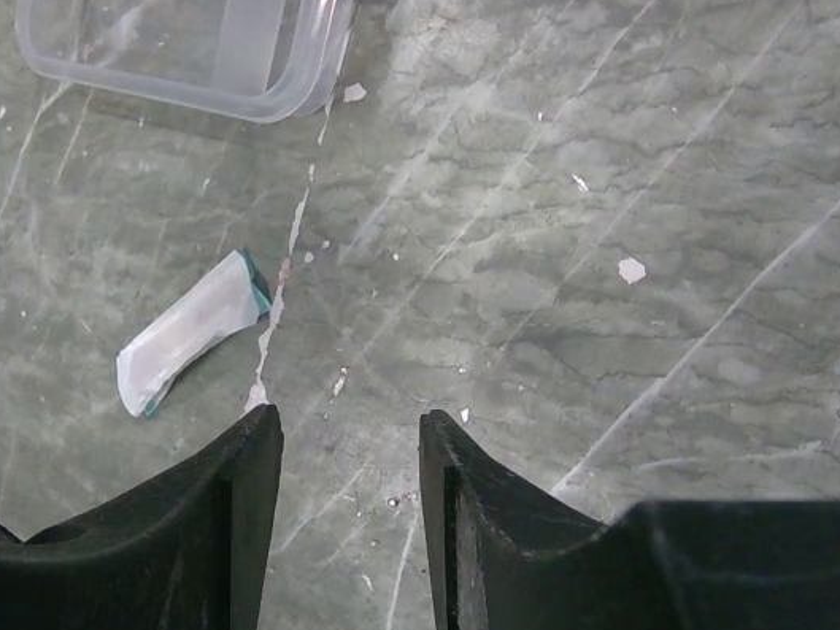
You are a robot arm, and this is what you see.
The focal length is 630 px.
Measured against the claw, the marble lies right.
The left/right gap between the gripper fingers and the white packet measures 2.1 inches to the left.
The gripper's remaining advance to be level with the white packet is 3.3 inches.
